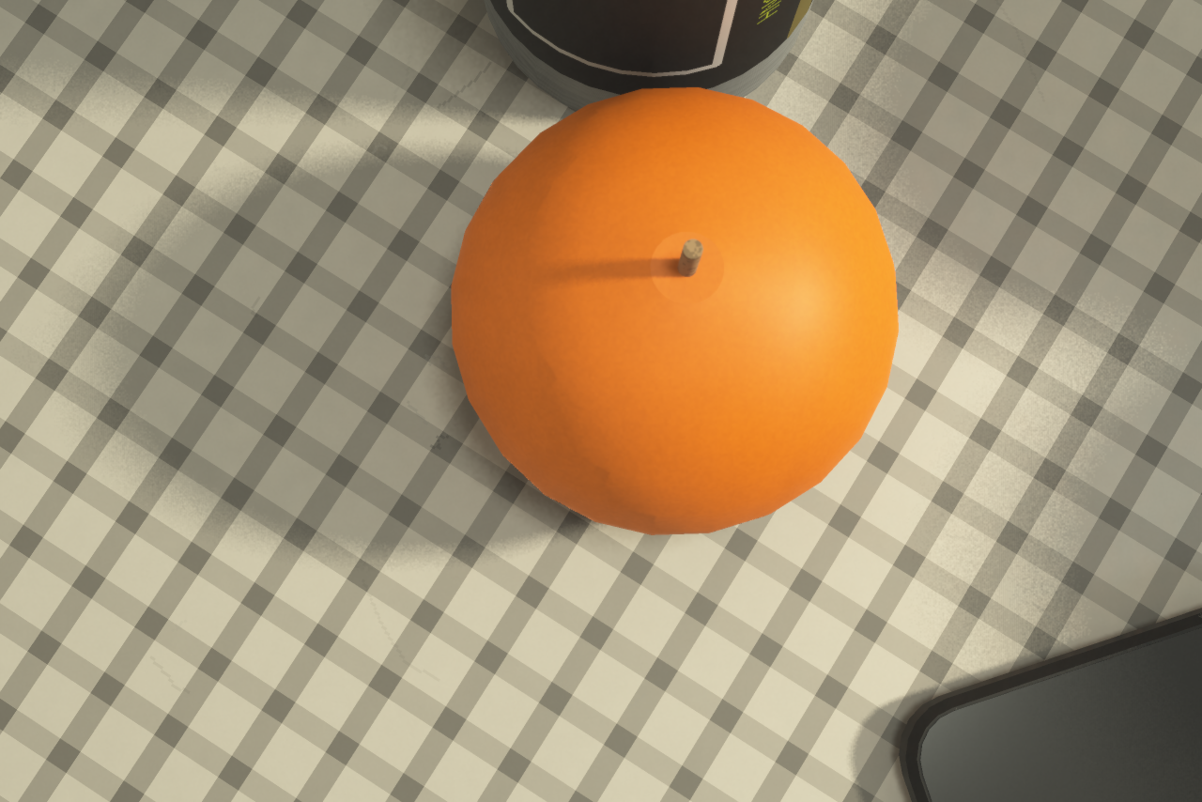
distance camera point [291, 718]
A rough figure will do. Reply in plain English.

I'd say 9 inches.

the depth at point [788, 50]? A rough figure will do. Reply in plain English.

Somewhere near 10 inches.

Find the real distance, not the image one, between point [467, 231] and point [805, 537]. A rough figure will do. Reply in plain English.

It's about 3 inches.

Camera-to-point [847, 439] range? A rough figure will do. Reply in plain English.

8 inches.

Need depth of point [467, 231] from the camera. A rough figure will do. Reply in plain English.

8 inches or so.

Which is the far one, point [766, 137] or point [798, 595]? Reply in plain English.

Probably point [798, 595].

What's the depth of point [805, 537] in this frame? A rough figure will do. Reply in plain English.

The camera is 9 inches from point [805, 537].

